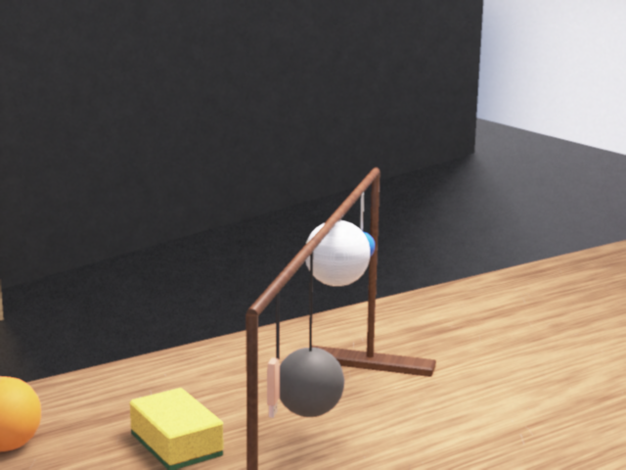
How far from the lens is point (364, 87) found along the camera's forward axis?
17.173ft

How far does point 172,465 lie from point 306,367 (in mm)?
188

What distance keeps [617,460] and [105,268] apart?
10.533 ft

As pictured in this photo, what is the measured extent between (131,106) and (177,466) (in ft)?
10.575

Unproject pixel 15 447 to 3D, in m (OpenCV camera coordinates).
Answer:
(-0.305, 0.218, 1.114)

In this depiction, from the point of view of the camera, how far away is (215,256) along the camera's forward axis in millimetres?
4302

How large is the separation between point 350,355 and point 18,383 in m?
0.415

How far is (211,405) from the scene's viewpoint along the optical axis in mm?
1233

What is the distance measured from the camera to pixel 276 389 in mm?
919

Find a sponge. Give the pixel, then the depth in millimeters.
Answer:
(176,429), 1095 millimeters

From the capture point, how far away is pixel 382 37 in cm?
526.2

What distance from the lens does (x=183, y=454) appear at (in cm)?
109.4

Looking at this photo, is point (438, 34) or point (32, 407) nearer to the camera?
point (32, 407)

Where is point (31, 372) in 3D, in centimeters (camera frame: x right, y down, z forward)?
(-83.7, 40.9, 323.7)

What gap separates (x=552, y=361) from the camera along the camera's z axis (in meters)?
1.364

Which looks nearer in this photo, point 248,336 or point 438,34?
point 248,336

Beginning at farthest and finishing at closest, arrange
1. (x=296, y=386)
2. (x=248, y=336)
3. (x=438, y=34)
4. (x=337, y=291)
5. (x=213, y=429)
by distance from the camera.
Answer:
(x=438, y=34) → (x=337, y=291) → (x=213, y=429) → (x=296, y=386) → (x=248, y=336)

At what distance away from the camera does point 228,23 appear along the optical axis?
4475mm
